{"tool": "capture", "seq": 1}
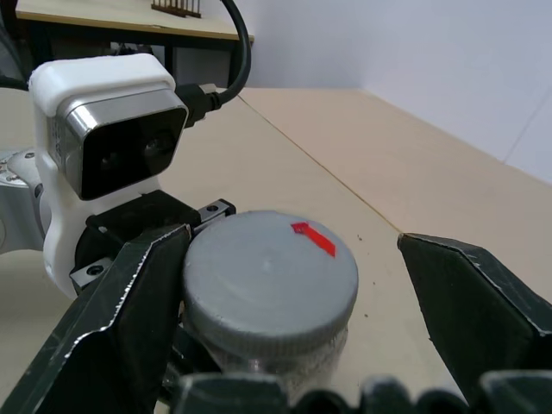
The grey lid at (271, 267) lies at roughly 8.5 cm from the camera.
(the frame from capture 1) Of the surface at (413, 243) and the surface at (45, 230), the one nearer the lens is the surface at (413, 243).
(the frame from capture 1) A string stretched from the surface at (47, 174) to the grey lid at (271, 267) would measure 9.4 cm.
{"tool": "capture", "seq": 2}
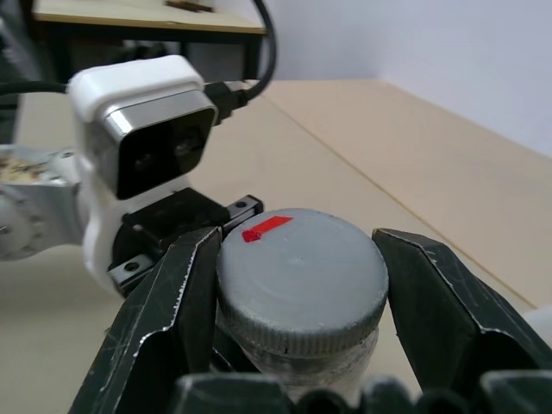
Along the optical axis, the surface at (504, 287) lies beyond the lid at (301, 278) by 22.5 cm.
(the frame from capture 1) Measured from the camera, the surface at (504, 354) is 6.2 cm away.
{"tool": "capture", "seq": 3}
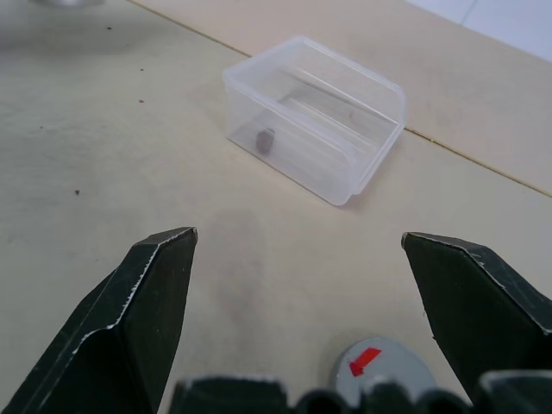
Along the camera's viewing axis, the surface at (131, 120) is 21.7 cm out.
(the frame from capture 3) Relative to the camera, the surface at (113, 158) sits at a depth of 19.2 cm.
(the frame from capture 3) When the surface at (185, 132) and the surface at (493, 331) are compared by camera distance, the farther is the surface at (185, 132).
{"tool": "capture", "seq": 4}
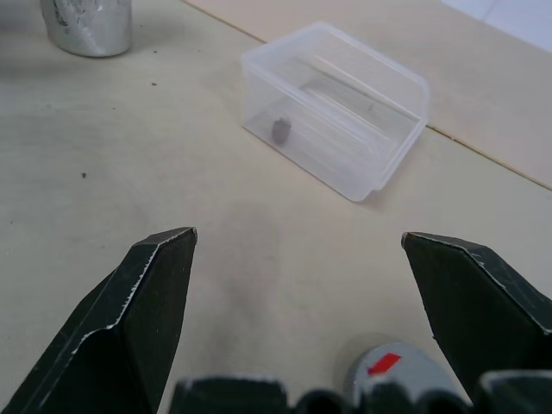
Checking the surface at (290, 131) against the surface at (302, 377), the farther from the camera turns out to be the surface at (290, 131).
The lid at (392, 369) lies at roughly 13.7 cm from the camera.
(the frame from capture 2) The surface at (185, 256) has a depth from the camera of 8.0 cm.
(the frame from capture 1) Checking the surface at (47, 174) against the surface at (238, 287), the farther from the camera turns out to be the surface at (47, 174).
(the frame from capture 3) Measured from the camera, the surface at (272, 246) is 18.1 cm away.
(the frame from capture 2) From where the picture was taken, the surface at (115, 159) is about 11.4 cm away.
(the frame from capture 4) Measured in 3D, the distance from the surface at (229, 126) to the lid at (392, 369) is 16.1 cm.
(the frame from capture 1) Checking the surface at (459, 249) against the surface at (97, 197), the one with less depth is the surface at (459, 249).
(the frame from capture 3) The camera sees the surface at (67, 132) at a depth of 19.6 cm.
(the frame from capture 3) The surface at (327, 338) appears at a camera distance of 15.5 cm.
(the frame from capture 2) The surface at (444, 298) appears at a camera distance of 6.6 cm.
